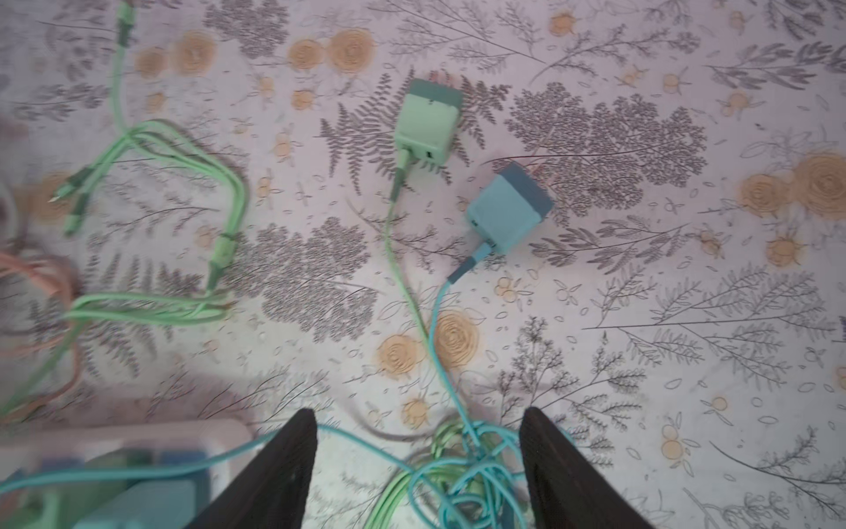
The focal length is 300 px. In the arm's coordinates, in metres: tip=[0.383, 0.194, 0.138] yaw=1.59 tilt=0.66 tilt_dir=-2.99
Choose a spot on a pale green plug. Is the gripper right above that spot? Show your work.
Pale green plug: at (430, 114)
Where the gripper would land: (432, 365)
Error right in the image ≈ 0.003 m
Error up in the image ≈ 0.165 m
Image right, in the arm's axes = (cos(yaw), sin(yaw)) = (cos(1.59), sin(1.59)) = (-0.019, 1.000)
Image up, in the arm's axes = (-sin(yaw), cos(yaw)) = (-1.000, -0.019)
Move = error right × image right + error up × image up = 0.003 × (-0.019, 1.000) + 0.165 × (-1.000, -0.019) = (-0.165, 0.000) m
Target = tip + move = (0.383, 0.194) + (-0.165, 0.000) = (0.218, 0.194) m
Distance to move = √((-0.165)² + 0.000²) = 0.165 m
Lined up (within 0.02 m)? 0.165 ≥ 0.02, so no
